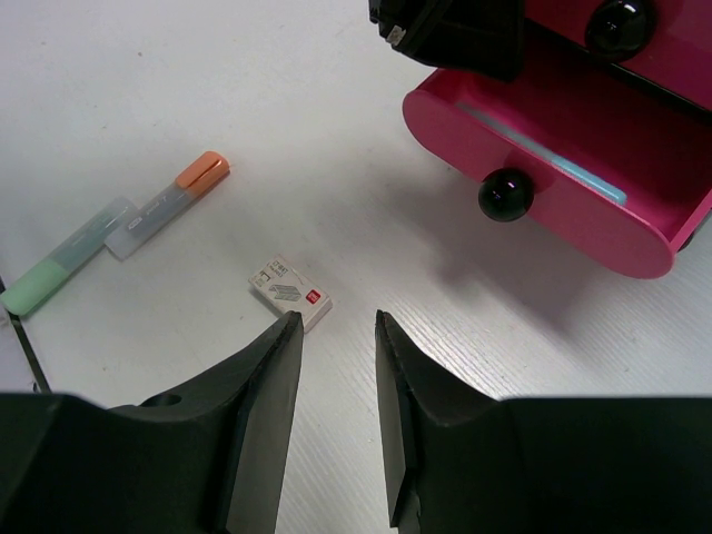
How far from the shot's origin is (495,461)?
3.7 centimetres

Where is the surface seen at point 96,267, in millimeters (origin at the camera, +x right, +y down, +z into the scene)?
(-207, -5, 344)

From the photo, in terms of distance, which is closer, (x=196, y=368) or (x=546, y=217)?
(x=546, y=217)

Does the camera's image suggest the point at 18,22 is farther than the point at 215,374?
Yes

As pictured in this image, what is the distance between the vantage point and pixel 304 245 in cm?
34.1

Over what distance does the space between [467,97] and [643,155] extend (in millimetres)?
115

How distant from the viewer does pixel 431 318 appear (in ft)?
1.010

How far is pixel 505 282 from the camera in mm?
316

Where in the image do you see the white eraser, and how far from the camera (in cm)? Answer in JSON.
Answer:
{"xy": [292, 292], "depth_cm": 30.7}

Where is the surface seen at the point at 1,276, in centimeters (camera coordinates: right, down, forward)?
(-28.5, 0.2, 34.6)

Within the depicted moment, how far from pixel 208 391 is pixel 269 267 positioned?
0.240 meters

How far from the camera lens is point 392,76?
420 millimetres

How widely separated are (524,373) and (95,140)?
1.388 ft

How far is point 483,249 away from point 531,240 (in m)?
0.037

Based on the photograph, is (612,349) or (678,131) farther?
(612,349)

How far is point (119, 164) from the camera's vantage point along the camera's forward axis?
391 millimetres

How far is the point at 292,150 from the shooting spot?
0.385 metres

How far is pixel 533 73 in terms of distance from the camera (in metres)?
0.284
